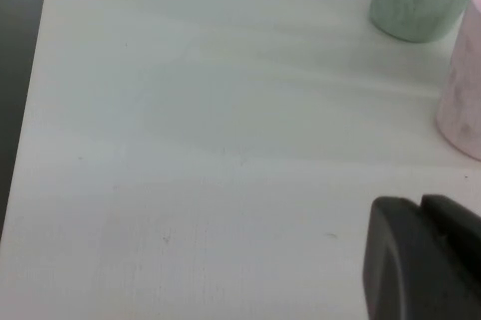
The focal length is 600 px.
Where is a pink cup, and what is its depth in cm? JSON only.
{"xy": [475, 86], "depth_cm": 31.9}
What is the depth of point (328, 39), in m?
0.429
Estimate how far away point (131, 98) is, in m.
0.361
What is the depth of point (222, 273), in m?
0.274
